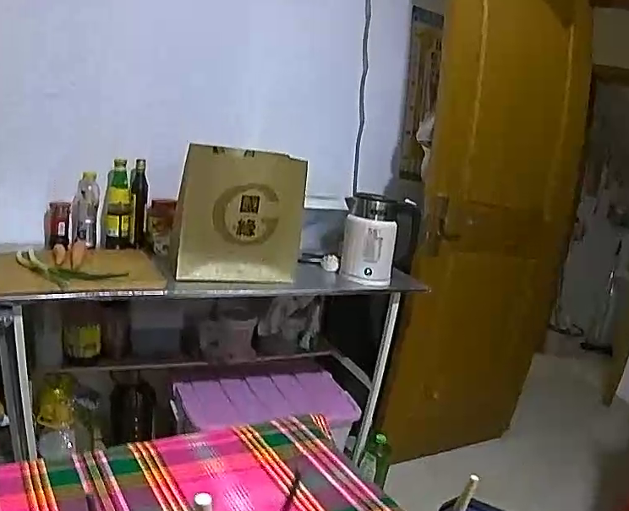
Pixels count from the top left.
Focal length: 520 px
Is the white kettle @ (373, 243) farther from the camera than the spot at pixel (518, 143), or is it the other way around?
the spot at pixel (518, 143)
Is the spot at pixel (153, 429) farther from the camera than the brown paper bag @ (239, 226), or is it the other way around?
the spot at pixel (153, 429)
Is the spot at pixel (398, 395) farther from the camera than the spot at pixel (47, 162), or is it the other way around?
the spot at pixel (398, 395)
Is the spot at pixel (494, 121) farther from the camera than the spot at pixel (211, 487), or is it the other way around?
the spot at pixel (494, 121)
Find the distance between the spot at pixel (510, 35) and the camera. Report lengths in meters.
approx. 1.54 m
